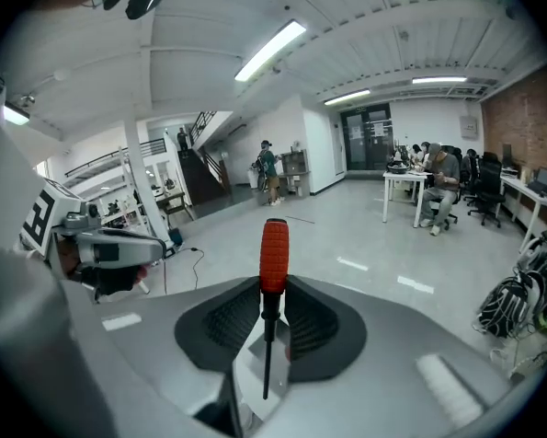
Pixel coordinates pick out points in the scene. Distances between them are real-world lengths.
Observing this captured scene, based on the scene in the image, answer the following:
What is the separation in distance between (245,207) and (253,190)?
3.799 feet

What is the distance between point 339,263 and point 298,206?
2046 millimetres

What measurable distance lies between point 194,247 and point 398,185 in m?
5.072

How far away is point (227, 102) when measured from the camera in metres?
2.618

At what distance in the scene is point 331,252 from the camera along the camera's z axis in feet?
5.590

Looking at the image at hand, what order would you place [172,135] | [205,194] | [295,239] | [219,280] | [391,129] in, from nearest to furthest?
1. [219,280]
2. [295,239]
3. [391,129]
4. [205,194]
5. [172,135]

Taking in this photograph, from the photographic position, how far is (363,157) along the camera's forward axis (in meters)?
4.300

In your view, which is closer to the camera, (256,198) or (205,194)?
(256,198)

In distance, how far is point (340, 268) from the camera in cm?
144.0

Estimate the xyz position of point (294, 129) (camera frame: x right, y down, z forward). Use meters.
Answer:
(0.589, -2.495, 3.395)

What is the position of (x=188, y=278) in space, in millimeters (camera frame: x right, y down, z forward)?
(-1158, 830, 1682)

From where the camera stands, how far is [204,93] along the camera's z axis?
6.766 feet

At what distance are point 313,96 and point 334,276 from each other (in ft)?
15.220

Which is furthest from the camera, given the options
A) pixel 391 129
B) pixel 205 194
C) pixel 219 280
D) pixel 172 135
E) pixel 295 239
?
pixel 172 135

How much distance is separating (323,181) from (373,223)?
238.2 centimetres

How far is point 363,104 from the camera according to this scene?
3.112 meters

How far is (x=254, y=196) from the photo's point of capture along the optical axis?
13.226ft

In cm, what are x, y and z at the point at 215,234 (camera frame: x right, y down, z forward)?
(-122.4, 33.1, 282.0)

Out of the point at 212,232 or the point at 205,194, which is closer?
the point at 212,232

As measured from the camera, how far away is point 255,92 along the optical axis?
2.263m

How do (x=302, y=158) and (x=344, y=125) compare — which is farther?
(x=344, y=125)

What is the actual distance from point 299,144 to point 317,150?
0.583 meters

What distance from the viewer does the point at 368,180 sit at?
4351 millimetres
